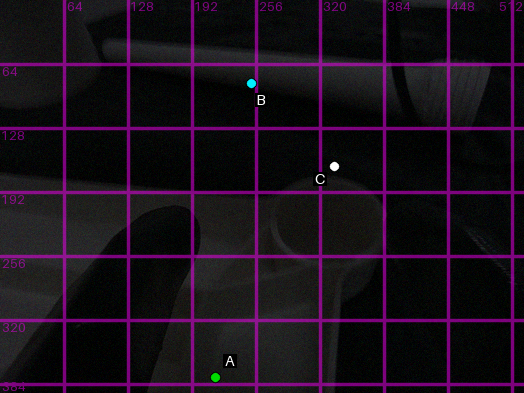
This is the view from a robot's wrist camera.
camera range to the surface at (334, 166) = 0.216 meters
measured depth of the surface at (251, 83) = 0.296 meters
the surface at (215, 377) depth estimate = 0.137 meters
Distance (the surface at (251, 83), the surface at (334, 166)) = 0.127 meters
